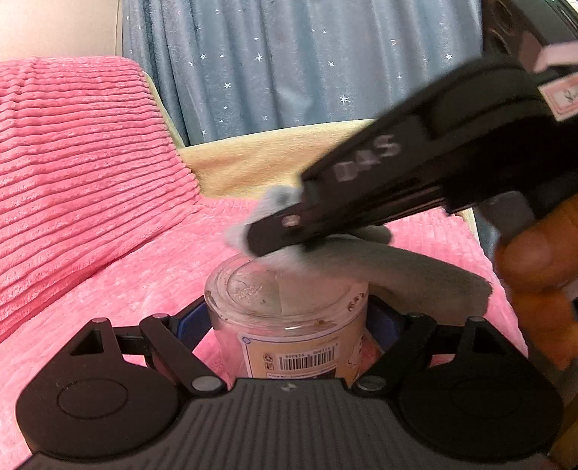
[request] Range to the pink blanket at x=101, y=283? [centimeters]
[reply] It's 31.6 cm away.
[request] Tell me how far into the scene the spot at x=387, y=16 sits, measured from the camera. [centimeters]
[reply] Estimated at 48.5 cm.
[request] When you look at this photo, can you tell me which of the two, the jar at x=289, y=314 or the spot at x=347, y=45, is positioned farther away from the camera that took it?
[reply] The spot at x=347, y=45, it's more distant.
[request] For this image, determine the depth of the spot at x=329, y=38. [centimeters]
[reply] 57.0 cm from the camera.
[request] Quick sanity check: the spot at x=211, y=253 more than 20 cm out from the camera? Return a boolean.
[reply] true
